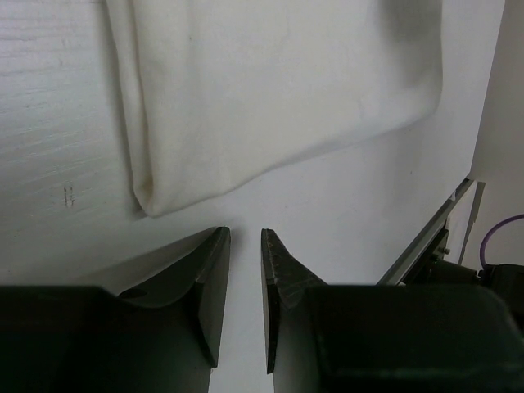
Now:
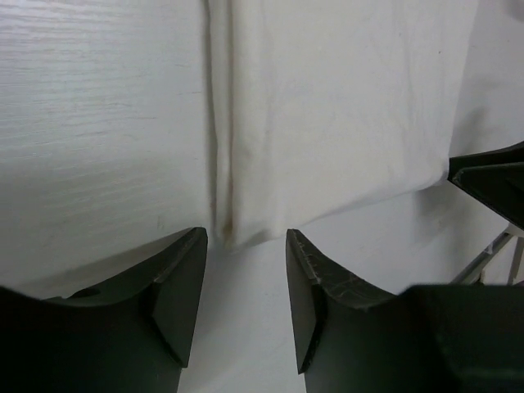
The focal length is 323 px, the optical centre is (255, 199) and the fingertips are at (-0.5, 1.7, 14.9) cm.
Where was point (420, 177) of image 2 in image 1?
[400, 112]
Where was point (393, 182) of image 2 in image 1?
[365, 121]
